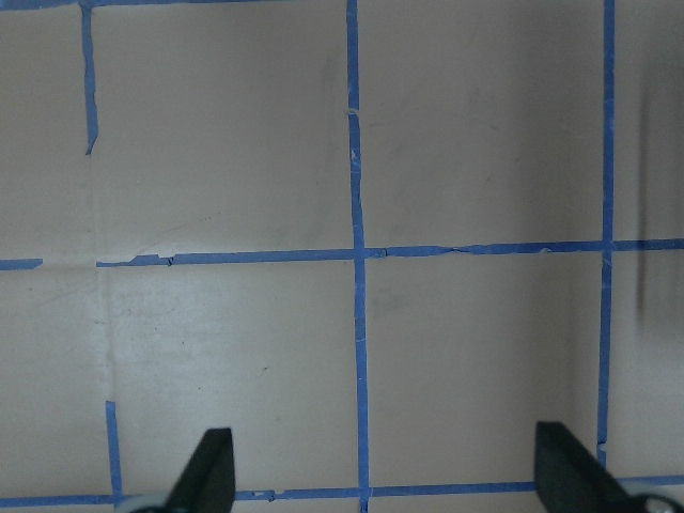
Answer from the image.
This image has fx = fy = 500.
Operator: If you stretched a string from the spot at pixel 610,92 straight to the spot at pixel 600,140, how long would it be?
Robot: Just about 4.5 cm.
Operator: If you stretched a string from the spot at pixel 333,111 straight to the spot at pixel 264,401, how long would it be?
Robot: Just about 28.5 cm.
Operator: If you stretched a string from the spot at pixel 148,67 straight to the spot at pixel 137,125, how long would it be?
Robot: Just about 5.4 cm.
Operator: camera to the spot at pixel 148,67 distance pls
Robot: The depth is 45.7 cm.
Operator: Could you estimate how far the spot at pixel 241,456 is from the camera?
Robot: About 49.1 cm from the camera.
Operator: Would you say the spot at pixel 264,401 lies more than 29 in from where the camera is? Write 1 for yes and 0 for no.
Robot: 0
